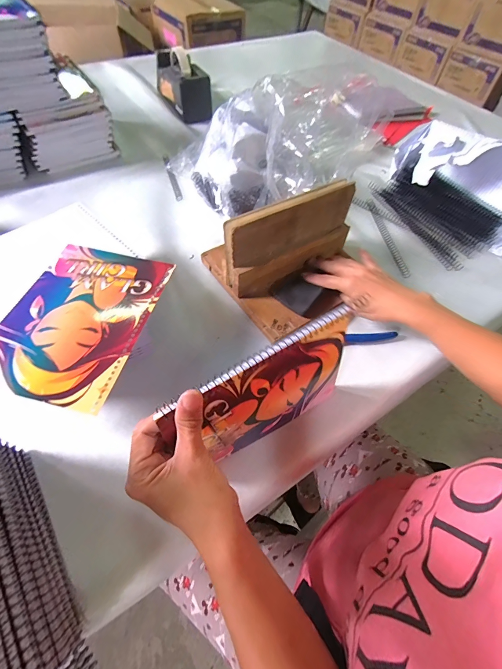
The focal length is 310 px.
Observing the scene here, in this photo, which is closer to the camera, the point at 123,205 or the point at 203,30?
the point at 123,205

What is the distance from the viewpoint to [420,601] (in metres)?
0.216

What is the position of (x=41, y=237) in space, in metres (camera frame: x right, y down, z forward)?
(-0.270, -0.126, 0.402)

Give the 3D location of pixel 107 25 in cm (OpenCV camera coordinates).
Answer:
(-57.3, -123.5, 124.4)

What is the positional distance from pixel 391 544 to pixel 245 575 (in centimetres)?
14.8

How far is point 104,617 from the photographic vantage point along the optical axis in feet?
0.916

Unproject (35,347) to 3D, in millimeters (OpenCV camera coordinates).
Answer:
(-218, 13, 315)

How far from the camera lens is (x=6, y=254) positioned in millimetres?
381

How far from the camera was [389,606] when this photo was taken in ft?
0.738

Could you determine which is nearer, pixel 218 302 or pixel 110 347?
pixel 110 347

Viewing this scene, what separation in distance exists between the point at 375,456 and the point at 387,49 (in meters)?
2.082

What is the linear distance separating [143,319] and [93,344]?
0.056m

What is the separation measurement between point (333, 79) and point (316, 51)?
0.338 feet

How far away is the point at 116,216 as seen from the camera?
561 millimetres

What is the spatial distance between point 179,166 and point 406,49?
66.50 inches

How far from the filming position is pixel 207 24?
4.639ft

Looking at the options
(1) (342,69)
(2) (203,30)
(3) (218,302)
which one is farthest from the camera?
(2) (203,30)

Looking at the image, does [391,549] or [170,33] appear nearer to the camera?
[391,549]

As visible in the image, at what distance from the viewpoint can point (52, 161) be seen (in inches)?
24.13

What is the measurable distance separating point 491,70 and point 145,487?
1.990 m

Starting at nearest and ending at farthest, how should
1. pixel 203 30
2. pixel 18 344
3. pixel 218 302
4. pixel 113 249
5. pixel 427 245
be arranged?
pixel 18 344, pixel 113 249, pixel 218 302, pixel 427 245, pixel 203 30

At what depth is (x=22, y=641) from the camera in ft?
0.632

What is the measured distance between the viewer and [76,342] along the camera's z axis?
0.320m
